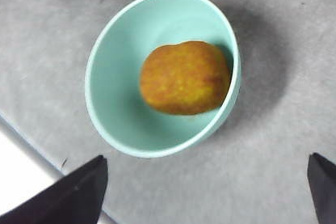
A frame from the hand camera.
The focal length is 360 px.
In the direction the gripper is pointing, how far off is the bowl at (116, 120)? (Unit: centimetres) Just the number. -> 14.6
How far must I translate sideways so my jaws align with the bowl at (116, 120)? (Unit: centimetres) Just the number. Count left as positive. -> 7.1
does the yellowish fruit at (183, 79) fall within 6 cm of gripper tips
True or false? -> False.
